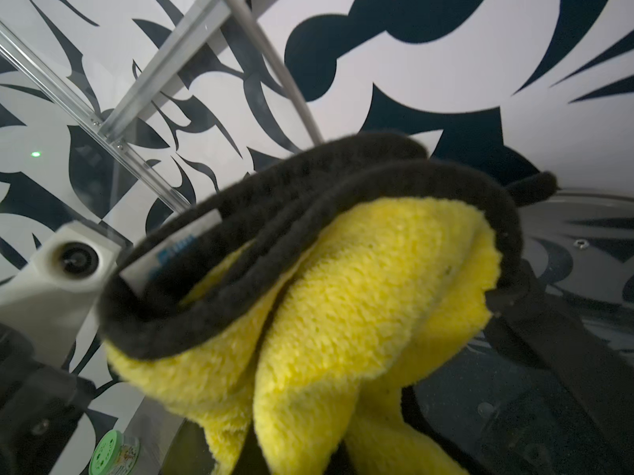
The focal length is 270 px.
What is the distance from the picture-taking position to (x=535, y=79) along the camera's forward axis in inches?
10.29

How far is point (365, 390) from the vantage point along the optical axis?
0.236ft

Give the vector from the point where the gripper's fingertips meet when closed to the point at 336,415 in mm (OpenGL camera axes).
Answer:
(4, 16, 37)

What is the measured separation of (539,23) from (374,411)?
0.31 meters

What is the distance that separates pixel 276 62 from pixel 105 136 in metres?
0.46

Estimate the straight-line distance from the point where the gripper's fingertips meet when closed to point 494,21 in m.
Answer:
0.31

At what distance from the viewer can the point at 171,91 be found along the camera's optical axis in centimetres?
43.2

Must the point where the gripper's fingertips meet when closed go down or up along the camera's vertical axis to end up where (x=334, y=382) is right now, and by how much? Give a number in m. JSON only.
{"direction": "up", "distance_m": 0.023}

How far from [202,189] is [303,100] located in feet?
1.23

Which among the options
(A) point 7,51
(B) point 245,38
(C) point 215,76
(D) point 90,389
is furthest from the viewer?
(A) point 7,51

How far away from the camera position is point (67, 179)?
0.54 metres

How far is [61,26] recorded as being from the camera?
1.342ft

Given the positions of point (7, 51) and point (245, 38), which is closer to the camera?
point (245, 38)

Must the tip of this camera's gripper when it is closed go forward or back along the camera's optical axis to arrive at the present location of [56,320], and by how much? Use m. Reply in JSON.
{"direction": "forward", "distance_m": 0.047}

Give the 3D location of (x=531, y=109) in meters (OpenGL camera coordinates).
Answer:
(0.214, 0.120, -0.279)

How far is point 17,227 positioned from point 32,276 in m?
0.55

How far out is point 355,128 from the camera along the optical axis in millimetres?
371

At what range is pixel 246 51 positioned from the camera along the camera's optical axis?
0.34 metres

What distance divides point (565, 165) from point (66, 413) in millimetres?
459

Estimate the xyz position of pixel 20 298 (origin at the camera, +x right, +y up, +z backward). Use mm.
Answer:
(-157, -30, -132)

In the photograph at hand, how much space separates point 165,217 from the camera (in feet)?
2.26

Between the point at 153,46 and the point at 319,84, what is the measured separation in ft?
0.86

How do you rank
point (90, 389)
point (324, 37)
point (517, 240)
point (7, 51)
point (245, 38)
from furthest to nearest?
point (7, 51), point (245, 38), point (324, 37), point (90, 389), point (517, 240)

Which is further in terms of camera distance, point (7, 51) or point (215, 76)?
point (7, 51)

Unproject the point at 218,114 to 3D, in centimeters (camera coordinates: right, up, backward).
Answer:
(-16.6, 19.2, -43.7)

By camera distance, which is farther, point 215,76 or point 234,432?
point 215,76

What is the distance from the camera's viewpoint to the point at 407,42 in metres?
0.28
